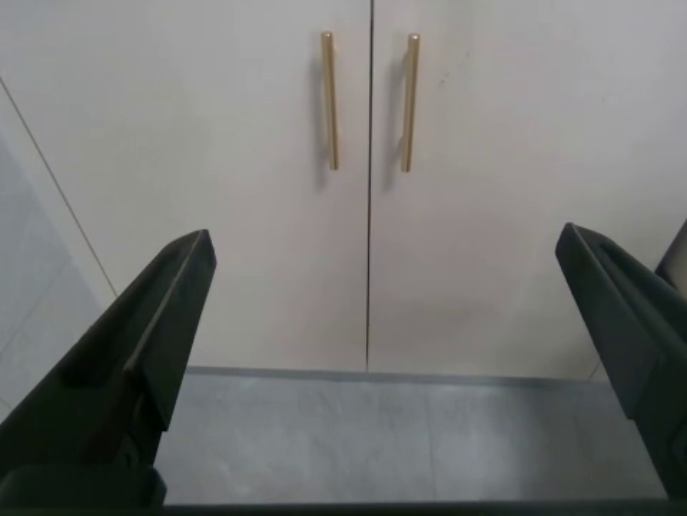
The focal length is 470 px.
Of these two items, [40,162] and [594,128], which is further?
[40,162]

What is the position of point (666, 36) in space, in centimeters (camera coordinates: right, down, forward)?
(31.1, -21.4, 43.6)

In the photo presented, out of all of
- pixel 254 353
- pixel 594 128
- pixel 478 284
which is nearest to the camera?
pixel 594 128

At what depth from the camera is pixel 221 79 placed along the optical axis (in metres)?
0.496

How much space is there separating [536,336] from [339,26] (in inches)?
22.73

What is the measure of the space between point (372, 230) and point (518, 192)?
0.193 metres

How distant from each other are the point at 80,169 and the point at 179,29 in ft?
0.802

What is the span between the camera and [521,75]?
1.546 ft

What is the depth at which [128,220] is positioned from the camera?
2.123 ft

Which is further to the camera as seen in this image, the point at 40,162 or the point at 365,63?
the point at 40,162

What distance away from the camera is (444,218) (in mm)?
608

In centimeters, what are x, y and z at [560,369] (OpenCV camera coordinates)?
(39.2, 20.2, 82.2)

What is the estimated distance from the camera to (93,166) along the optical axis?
1.932ft

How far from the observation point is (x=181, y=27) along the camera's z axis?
462 mm

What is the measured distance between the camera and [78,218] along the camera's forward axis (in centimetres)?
65.3

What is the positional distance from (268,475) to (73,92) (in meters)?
0.695

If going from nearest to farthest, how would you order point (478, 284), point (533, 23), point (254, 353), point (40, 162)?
1. point (533, 23)
2. point (40, 162)
3. point (478, 284)
4. point (254, 353)

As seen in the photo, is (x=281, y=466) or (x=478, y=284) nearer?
(x=478, y=284)

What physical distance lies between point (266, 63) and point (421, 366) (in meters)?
0.587

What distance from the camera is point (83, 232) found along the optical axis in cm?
66.9

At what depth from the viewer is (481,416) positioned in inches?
36.05

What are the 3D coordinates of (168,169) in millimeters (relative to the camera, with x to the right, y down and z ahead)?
(-221, -110, 583)

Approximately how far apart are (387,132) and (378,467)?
2.059 feet
